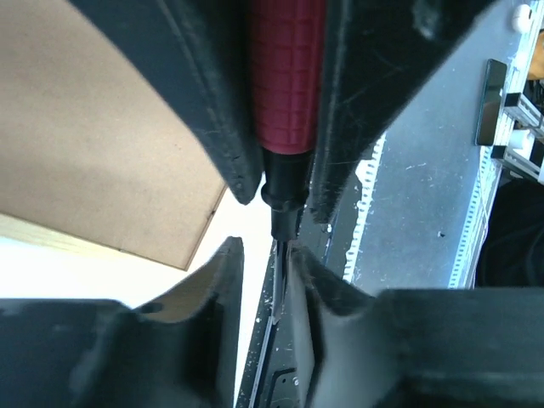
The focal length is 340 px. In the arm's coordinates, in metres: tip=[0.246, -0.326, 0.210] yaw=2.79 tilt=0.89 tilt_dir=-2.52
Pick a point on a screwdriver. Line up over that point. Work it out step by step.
Screwdriver: at (286, 27)
Where the gripper would land: (149, 195)
Gap right in the image ≈ -0.038 m (measured in the arm's xy plane; from this camera angle, the point appears right of the landing spot)
Gap up in the image ≈ 0.067 m
Image right, in the arm's axes = (cos(yaw), sin(yaw)) = (cos(2.79), sin(2.79)) = (-0.939, 0.344)
Image up, in the arm's axes = (-sin(yaw), cos(yaw)) = (-0.344, -0.939)
Move = gap right · image right + gap up · image up = -0.038 · (-0.939, 0.344) + 0.067 · (-0.344, -0.939) = (0.013, -0.076) m
Goal = tip + move = (0.246, -0.326) + (0.013, -0.076) = (0.259, -0.402) m
Length of the move = √(0.013² + (-0.076)²) = 0.077 m
Lined up before moving (within 0.02 m)? 0.077 ≥ 0.02, so no
